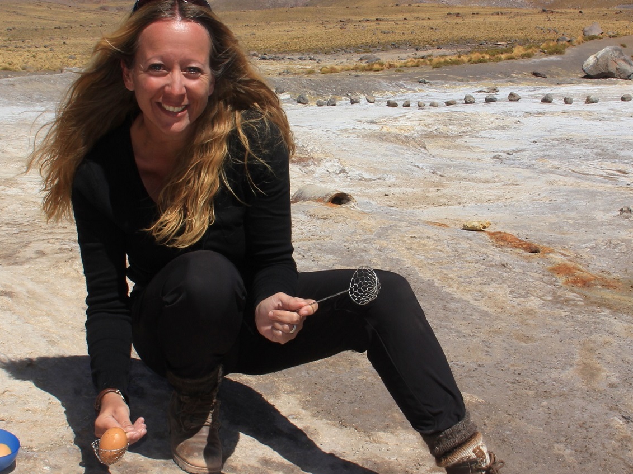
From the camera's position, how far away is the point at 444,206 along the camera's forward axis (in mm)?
5763

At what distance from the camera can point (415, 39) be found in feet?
127

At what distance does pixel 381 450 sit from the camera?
7.63 ft

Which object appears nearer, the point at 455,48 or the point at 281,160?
the point at 281,160

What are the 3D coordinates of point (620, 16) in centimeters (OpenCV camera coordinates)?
(2047, -1481, 5251)

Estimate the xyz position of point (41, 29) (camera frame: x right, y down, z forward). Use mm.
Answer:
(-18509, -13911, 52287)

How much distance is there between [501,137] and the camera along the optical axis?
30.7ft

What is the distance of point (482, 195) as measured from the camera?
6.14 m

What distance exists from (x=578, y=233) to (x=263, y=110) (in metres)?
3.12

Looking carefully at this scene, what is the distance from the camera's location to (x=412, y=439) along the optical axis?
2.39m

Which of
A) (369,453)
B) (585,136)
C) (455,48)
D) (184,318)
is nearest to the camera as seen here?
(184,318)

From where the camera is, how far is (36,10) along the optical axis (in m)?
74.2

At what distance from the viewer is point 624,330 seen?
3.13 m

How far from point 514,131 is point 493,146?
105 cm

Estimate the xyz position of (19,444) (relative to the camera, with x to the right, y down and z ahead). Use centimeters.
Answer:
(-82, 57, 209)

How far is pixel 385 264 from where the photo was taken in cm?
378

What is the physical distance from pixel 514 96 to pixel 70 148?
12.0 metres

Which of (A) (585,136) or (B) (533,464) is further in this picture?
(A) (585,136)

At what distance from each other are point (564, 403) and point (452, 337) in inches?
23.9

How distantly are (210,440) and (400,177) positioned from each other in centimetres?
499

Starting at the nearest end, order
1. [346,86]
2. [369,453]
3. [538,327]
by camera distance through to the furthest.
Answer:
[369,453] < [538,327] < [346,86]

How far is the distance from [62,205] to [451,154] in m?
6.68
